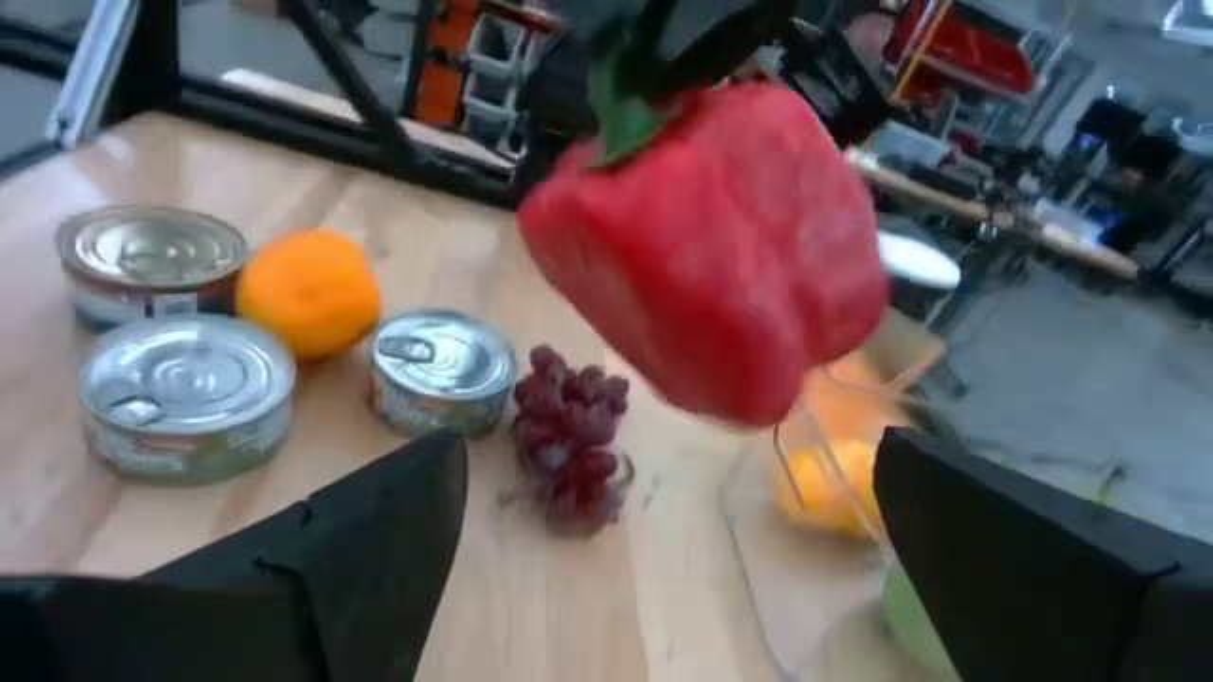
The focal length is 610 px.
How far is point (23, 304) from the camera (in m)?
0.322
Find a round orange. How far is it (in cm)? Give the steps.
Position in the image: (309, 290)
Endpoints: (261, 250), (368, 332)
Span in the image = sqrt((368 - 261)**2 + (332 - 250)**2) = 135 px
Physical span ~ 7.1 cm
Depth = focal length * physical span / span in the image = 610 * 7.1 / 135 = 32.1 cm
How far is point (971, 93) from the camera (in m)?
3.674
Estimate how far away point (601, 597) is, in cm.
29.8
